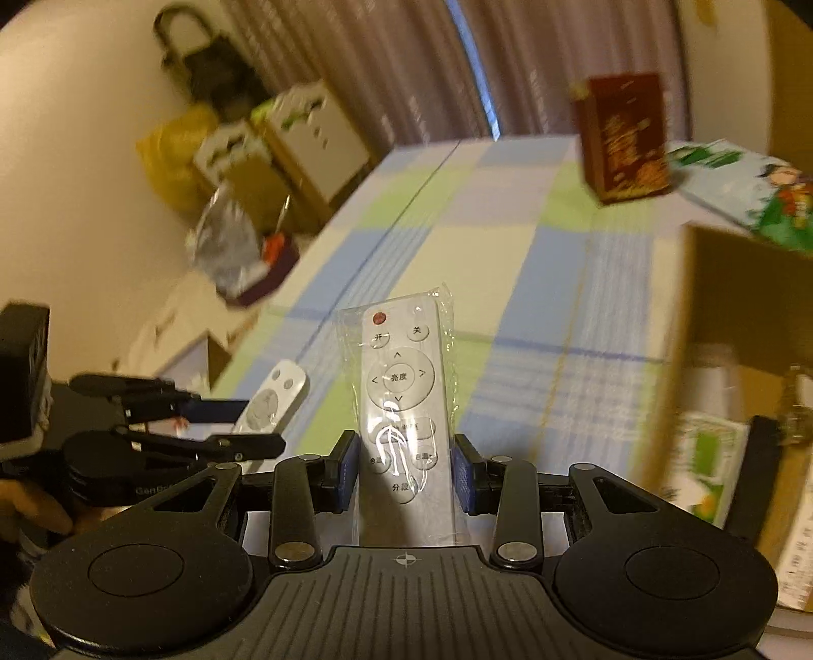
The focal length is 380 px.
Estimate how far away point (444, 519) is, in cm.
11.6
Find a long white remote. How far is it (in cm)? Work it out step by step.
Position in the image: (405, 470)
Edges: (360, 421), (446, 419)
Size in the image = √((446 − 360)² + (421 − 419)²) = 86 px
Actual size ≈ 3.1 cm
Depth = focal length × actual size ÷ size in the image = 380 × 3.1 ÷ 86 = 13.7 cm
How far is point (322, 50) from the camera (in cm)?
126.1
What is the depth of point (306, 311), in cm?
44.4
